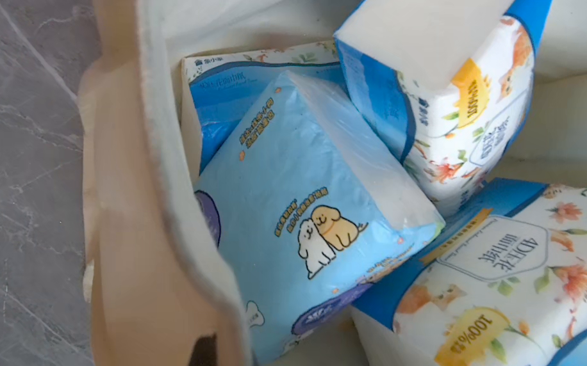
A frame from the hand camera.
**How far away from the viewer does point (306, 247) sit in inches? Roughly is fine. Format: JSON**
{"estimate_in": 7}

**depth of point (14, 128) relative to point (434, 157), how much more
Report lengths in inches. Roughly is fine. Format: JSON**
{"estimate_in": 4}

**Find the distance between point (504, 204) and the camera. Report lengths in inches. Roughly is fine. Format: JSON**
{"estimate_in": 9}

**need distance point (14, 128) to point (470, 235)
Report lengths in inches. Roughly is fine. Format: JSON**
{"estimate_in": 12}

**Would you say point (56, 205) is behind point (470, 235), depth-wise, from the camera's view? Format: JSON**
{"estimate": true}

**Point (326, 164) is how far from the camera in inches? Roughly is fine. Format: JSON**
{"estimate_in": 7}

